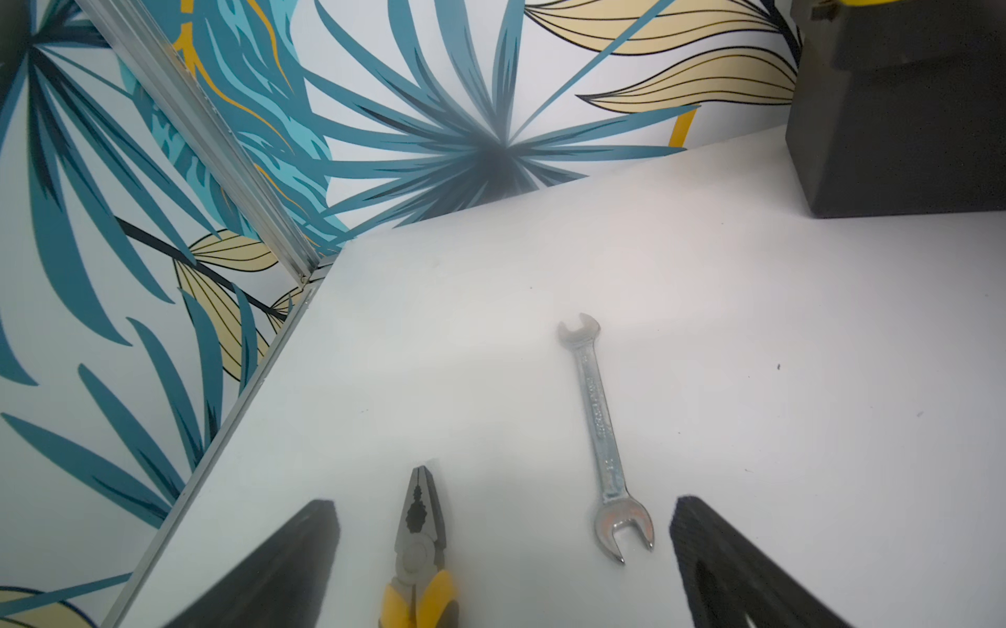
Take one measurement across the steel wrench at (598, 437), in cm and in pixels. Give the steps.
Physical span ≈ 12.5 cm
Opposite edges: (570, 328), (623, 528)
Span in the image = sqrt((623 - 570)^2 + (528 - 328)^2) = 207 px
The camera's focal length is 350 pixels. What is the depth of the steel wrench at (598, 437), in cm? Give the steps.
Distance from the camera = focal length * physical span / span in the image = 350 * 12.5 / 207 = 21.1 cm
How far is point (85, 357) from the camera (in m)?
0.272
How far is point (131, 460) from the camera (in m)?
0.287
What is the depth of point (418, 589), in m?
0.159
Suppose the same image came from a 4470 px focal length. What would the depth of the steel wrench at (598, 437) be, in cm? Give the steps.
Distance from the camera = focal length * physical span / span in the image = 4470 * 12.5 / 207 = 269.9 cm
